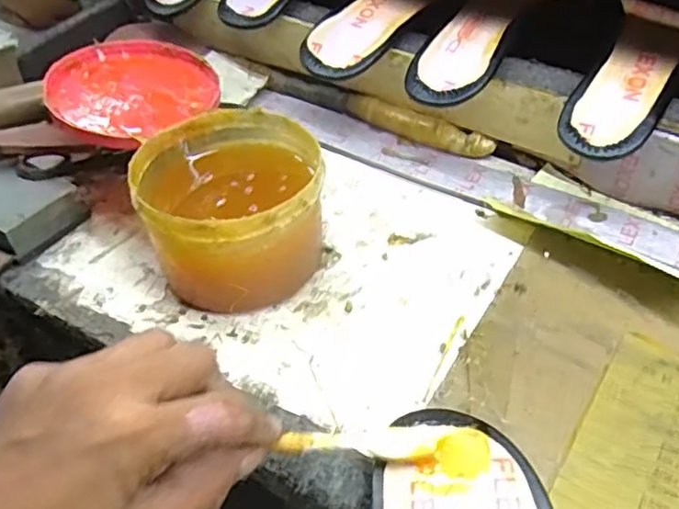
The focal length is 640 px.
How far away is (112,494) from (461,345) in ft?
0.734

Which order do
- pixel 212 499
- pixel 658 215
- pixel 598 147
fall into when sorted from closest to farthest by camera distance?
pixel 212 499, pixel 598 147, pixel 658 215

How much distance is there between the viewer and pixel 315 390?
387mm

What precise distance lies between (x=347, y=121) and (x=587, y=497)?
373 mm

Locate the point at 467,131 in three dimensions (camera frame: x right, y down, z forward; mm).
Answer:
(106, -102, 530)

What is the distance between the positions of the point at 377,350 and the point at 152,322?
15.0 cm

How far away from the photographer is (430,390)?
0.379 metres

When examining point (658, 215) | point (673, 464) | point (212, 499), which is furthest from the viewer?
point (658, 215)

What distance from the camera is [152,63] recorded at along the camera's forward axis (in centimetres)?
50.6

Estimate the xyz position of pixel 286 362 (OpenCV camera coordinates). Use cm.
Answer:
(-3.3, 6.7, 40.3)

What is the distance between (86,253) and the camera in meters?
0.484

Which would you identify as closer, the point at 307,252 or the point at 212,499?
the point at 212,499

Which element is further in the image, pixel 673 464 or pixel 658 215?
pixel 658 215

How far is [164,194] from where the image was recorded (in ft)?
1.504

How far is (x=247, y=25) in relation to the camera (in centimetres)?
57.1

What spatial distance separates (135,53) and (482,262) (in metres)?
0.317

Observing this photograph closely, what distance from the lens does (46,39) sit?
633mm

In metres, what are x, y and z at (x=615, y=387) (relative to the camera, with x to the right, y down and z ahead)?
(0.163, 0.078, 0.371)

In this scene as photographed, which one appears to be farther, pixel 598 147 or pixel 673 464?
pixel 598 147

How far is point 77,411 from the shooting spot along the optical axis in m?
0.265

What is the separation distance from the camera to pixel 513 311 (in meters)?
0.414

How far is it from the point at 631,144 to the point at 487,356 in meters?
0.173

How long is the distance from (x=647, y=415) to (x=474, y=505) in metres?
0.123
